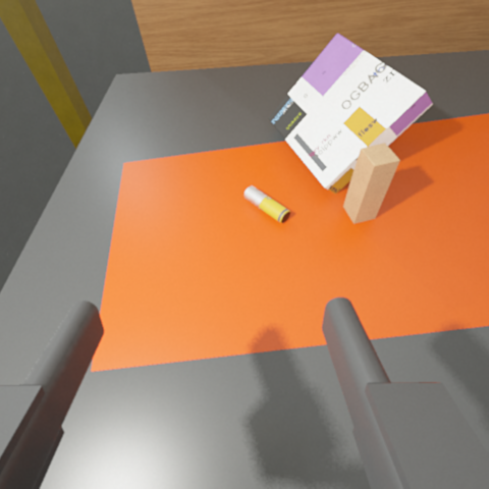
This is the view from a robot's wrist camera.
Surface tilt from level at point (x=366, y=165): 89 degrees
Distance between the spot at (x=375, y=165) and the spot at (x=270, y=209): 4 inches
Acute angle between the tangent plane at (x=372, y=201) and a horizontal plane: 90 degrees
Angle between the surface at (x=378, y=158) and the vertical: 89 degrees
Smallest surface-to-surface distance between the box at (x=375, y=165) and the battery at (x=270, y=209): 2 inches
